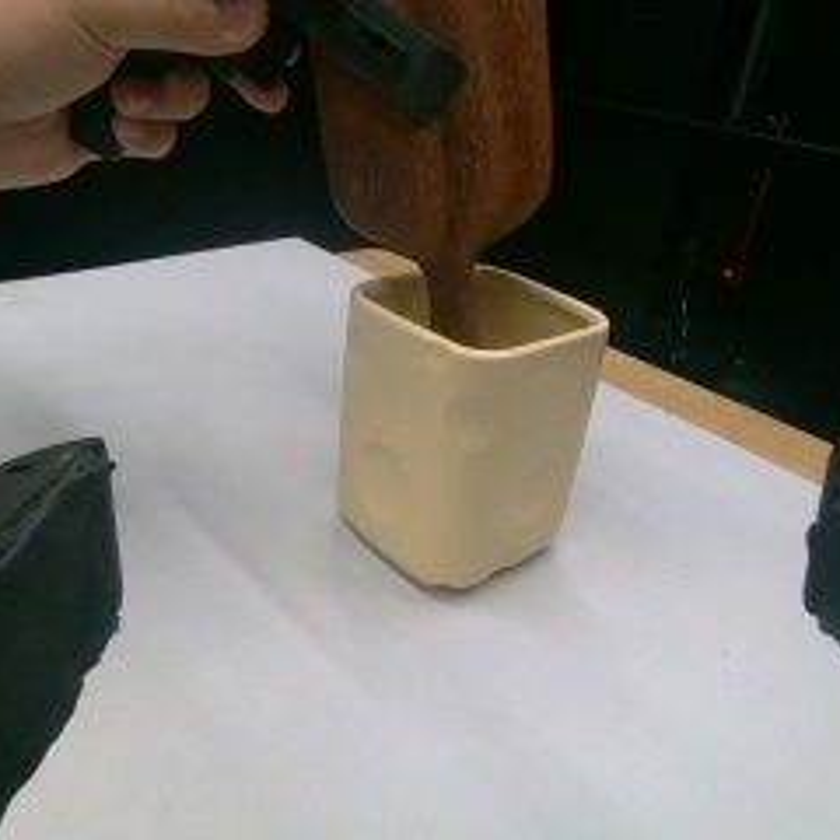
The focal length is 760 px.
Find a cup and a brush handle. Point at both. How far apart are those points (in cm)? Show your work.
Cup: pixel (463, 425), depth ≈ 26.6 cm
Brush handle: pixel (449, 141), depth ≈ 26.2 cm
Difference in the image plane ≈ 9.8 cm
Depth difference = 26.6 − 26.2 = 0.4 cm
Total distance = √(difference in the image plane² + depth difference²) = √(9.8² + 0.4²) = 9.8 cm
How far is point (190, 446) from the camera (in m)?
0.392
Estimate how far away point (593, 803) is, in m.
0.233
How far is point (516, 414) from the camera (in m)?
0.271
